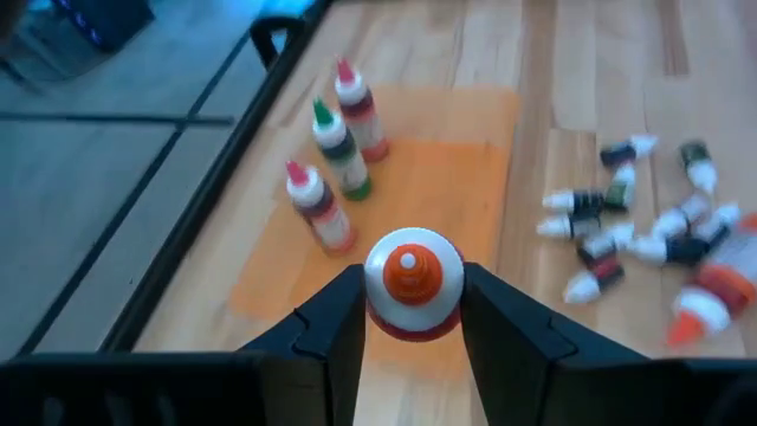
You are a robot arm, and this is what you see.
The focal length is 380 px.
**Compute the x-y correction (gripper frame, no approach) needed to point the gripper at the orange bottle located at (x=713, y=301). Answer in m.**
right by 0.206 meters, down by 0.080 meters

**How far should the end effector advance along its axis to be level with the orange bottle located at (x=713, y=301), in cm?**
11.8 centimeters

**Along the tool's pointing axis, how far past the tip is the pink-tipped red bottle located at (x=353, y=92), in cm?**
28.0 centimeters

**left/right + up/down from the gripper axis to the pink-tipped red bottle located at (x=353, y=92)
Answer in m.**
left by 0.037 meters, up by 0.042 meters

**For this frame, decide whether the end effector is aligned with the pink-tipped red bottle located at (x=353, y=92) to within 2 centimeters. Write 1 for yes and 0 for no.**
0

